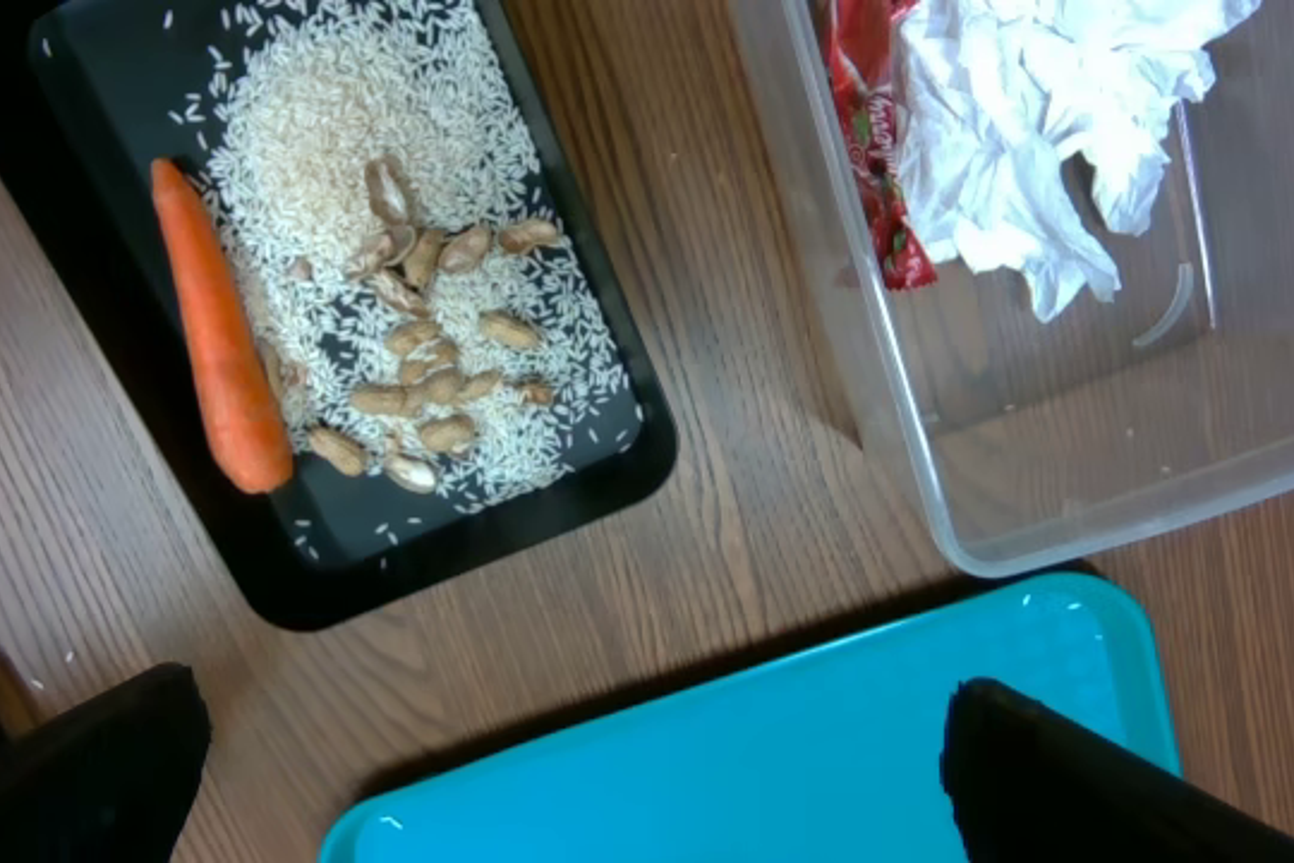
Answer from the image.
Which way should I slide the crop box to centre the red wrapper, right or left? Format: JSON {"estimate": "right"}
If the red wrapper were moved to the other side of the rice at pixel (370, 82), which way would it travel in the picture, right or left? Format: JSON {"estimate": "left"}
